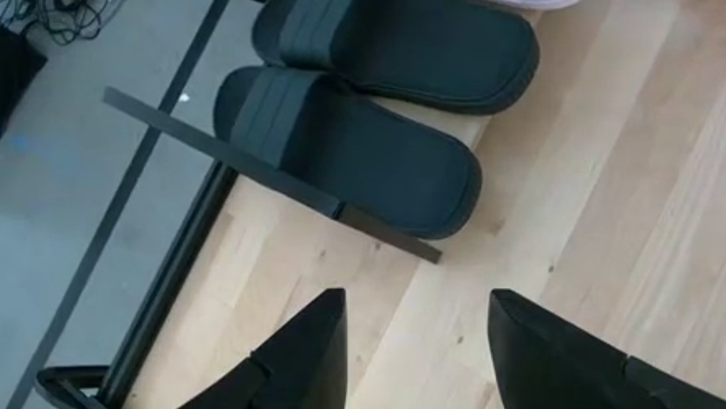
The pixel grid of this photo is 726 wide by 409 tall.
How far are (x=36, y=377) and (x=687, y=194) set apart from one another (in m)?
0.57

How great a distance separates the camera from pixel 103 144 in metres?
1.86

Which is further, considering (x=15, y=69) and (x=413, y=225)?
(x=15, y=69)

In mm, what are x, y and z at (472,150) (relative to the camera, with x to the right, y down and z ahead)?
(79, -39, 383)

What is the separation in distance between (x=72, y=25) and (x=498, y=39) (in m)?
2.20

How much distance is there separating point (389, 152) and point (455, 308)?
0.422 feet

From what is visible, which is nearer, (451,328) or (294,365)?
(294,365)

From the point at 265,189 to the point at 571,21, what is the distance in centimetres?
29.8

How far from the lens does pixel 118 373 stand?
1.617 feet

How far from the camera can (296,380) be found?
67 mm

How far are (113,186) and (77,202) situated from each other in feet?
0.58

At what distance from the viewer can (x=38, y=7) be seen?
221.4 cm

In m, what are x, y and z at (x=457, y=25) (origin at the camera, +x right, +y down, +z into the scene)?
(0.068, -0.129, 0.380)

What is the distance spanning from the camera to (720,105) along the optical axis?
35.6cm

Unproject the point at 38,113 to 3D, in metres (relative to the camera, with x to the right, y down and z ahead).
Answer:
(-1.260, -0.354, 2.056)

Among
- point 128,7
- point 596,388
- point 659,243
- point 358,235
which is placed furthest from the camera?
point 128,7

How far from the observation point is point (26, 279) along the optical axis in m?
1.87

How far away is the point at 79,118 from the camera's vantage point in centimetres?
194.5

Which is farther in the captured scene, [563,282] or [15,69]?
[15,69]

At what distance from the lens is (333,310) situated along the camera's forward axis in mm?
92

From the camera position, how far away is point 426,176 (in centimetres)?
36.6

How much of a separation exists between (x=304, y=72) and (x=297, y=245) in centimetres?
15.4

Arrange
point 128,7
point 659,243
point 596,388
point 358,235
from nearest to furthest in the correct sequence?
point 596,388, point 659,243, point 358,235, point 128,7
